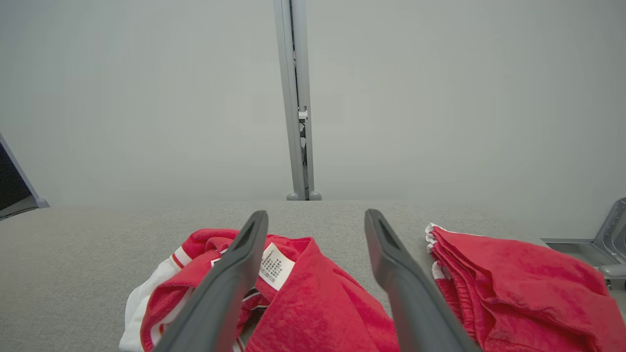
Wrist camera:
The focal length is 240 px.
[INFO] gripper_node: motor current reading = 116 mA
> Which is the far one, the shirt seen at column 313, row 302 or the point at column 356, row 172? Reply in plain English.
Between the shirt seen at column 313, row 302 and the point at column 356, row 172, the one lying at greater depth is the point at column 356, row 172.
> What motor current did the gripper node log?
The gripper node logged a motor current of 116 mA.
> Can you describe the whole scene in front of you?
Two dark gripper fingers reach over a grey surface where a crumpled red and white piece of fabric lies, with a white label showing. To the right is a neater, folded-looking pile of red fabric. Behind them is a plain pale wall or panel with a vertical metal post near the middle.
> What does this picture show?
It shows your gripper's two fingers above a grey surface holding a crumpled red and white cloth item and a folded-looking red pile.
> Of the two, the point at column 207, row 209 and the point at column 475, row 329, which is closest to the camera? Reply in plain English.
Between the point at column 207, row 209 and the point at column 475, row 329, the lens is nearest to the point at column 475, row 329.
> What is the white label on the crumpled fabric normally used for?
A label like that normally gives information about the fabric item, such as its material and how to wash it.
